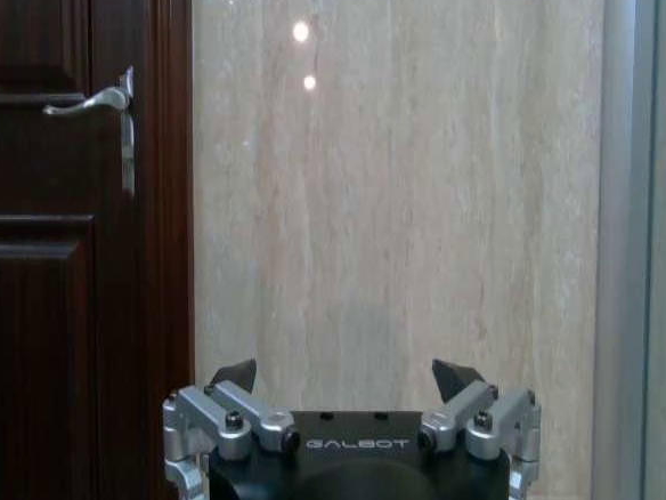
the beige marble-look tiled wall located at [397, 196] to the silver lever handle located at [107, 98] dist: 41.1cm
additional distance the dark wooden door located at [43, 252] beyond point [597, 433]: 9.3cm
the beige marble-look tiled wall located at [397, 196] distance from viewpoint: 46.5cm
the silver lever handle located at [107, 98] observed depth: 50.3cm
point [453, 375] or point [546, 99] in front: point [453, 375]
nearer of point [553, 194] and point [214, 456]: point [214, 456]
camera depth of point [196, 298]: 46.3cm
